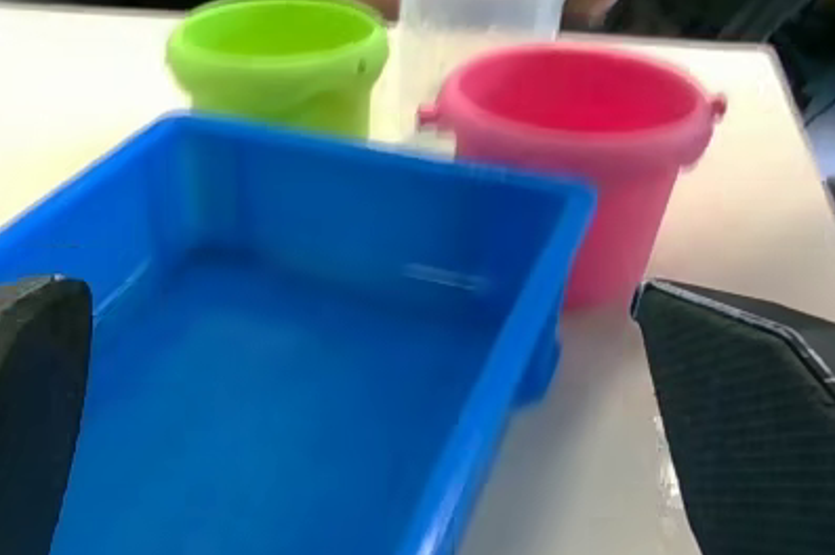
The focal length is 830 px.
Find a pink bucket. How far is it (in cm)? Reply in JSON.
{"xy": [522, 95], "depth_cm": 38.6}
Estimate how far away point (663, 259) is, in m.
0.393
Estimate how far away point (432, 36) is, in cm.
46.9
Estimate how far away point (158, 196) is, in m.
0.357
